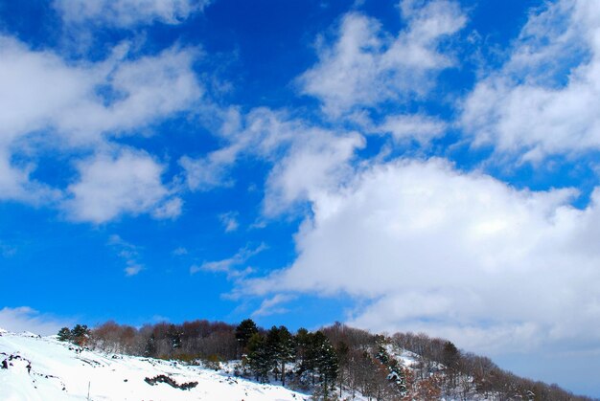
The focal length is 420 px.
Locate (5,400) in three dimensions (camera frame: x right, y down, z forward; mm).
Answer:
(-15426, 10485, 22203)

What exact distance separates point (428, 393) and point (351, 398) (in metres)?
18.0

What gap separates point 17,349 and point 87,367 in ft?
20.6

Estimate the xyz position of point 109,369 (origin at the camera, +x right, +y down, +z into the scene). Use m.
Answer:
(-19.65, 17.52, 43.81)

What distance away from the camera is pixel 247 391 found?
2245 inches

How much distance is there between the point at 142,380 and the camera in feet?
149

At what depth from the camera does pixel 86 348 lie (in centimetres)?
5553

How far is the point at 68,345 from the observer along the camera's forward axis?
5547 centimetres

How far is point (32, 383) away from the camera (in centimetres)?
2802

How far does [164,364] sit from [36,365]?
34479 mm

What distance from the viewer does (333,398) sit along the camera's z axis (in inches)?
2739

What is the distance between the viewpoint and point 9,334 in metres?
54.1

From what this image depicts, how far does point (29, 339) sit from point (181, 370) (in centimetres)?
2114

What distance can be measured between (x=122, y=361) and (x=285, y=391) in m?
24.7

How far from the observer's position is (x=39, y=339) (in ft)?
176

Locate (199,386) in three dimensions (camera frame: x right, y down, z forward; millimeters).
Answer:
(-12307, 22848, 52125)

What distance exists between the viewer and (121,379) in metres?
42.1

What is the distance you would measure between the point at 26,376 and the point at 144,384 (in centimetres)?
1701
